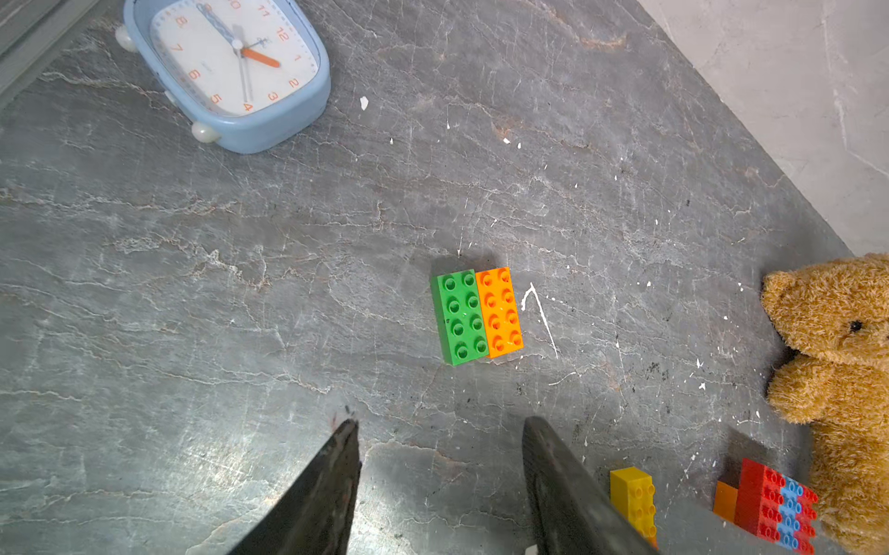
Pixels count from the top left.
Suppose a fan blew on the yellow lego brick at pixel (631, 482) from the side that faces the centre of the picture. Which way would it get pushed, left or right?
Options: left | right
right

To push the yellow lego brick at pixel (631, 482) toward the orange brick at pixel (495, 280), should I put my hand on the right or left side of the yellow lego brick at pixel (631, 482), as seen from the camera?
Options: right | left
right

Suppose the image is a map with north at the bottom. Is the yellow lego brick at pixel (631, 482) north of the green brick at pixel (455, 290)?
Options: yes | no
yes

